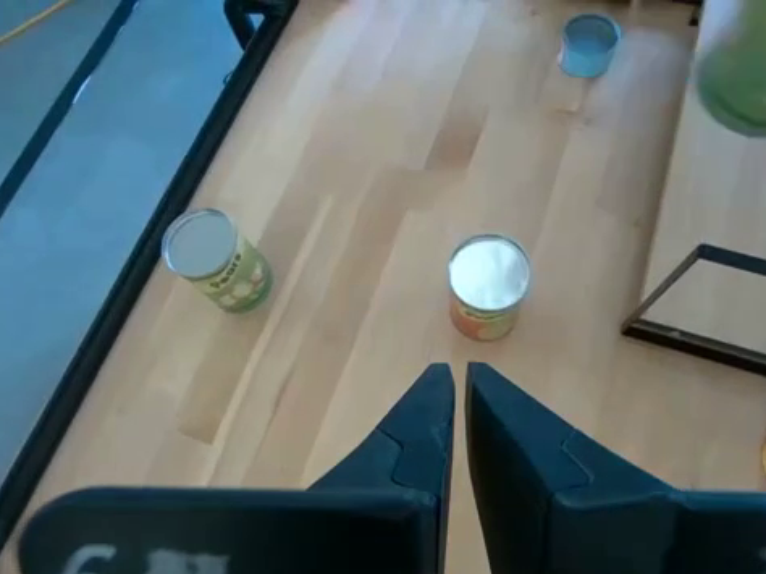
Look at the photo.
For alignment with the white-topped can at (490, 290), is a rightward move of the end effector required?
yes

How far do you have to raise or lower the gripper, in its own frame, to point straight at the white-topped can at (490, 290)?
The gripper should go 8.4 centimeters down.

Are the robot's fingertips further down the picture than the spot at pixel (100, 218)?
Yes.

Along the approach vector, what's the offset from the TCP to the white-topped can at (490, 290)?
The white-topped can at (490, 290): 30.1 centimeters.

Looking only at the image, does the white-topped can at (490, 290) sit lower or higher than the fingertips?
The white-topped can at (490, 290) is higher in the image.

